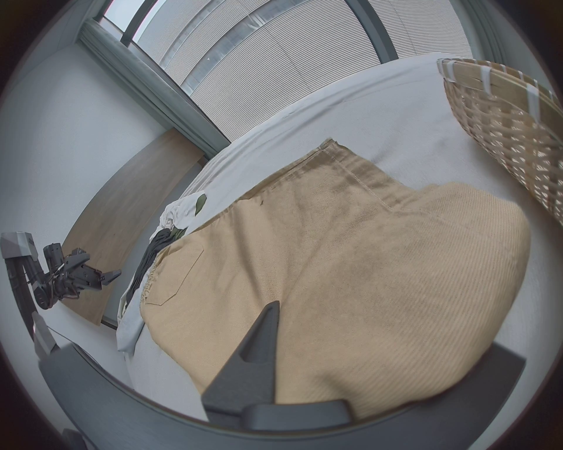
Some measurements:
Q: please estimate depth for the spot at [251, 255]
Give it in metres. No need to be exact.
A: 0.16 m.
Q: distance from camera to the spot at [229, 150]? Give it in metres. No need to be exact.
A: 0.88 m.
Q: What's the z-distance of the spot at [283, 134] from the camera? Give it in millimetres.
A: 374 mm.
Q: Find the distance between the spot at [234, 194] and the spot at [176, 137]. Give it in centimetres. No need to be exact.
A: 126 cm.
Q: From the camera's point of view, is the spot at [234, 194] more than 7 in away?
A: Yes.
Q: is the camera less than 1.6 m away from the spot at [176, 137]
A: Yes.
